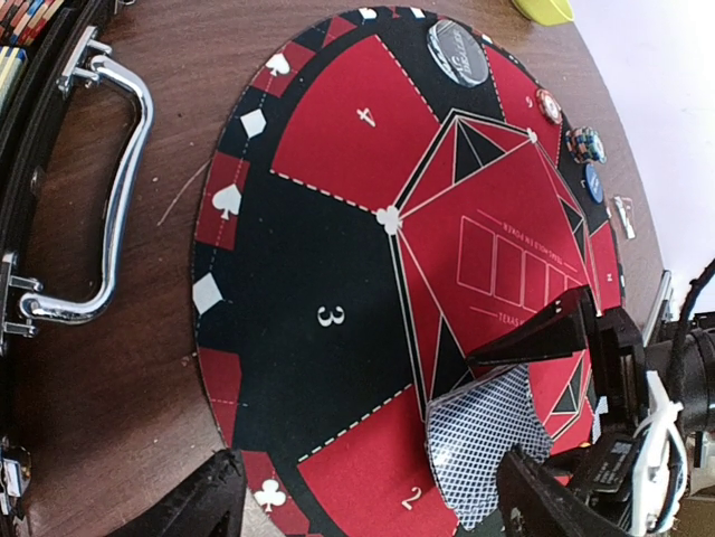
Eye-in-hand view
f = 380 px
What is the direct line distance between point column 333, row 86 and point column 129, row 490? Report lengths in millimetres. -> 223 mm
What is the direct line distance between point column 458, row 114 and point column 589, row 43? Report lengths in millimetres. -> 605 mm
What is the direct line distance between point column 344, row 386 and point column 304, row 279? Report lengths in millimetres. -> 55 mm
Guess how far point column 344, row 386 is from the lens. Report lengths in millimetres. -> 176 mm
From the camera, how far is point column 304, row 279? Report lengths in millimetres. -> 171 mm
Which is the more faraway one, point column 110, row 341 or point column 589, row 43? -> point column 589, row 43
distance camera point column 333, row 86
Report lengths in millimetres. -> 193 mm
